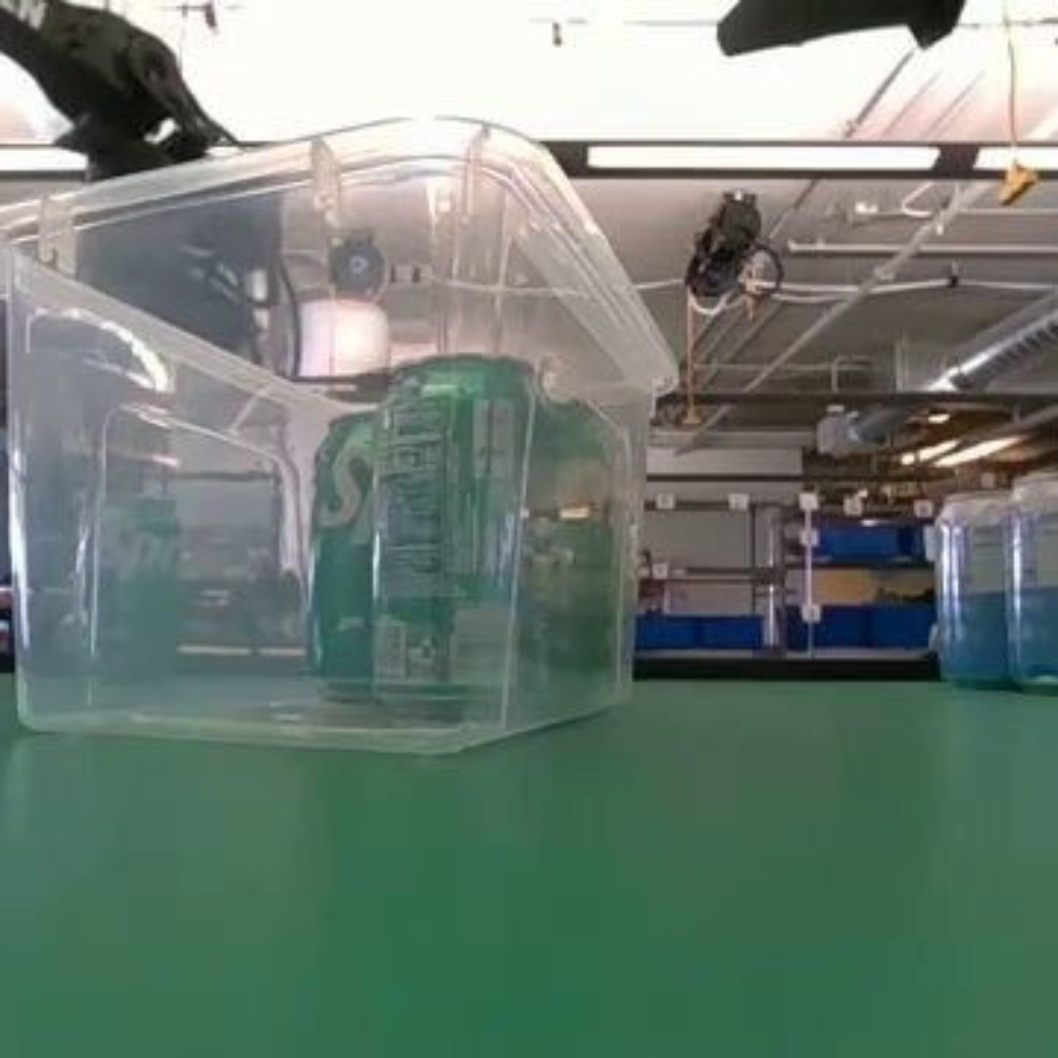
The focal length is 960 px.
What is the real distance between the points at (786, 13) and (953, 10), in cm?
9.2
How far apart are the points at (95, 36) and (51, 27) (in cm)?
2.5
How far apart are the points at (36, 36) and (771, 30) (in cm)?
44.2
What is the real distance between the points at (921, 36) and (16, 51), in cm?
51.2
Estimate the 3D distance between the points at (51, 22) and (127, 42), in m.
0.04
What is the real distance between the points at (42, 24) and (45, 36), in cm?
0.7
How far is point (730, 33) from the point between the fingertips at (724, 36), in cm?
0.5
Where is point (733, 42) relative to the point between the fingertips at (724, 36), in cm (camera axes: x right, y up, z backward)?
0.2, -0.5, 0.5
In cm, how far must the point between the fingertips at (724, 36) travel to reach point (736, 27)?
0.7
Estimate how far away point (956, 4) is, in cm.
39.8
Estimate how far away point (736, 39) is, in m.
0.38
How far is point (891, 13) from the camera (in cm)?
36.9
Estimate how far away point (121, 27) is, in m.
0.61
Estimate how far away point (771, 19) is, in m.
0.37
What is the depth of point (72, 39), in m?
0.59
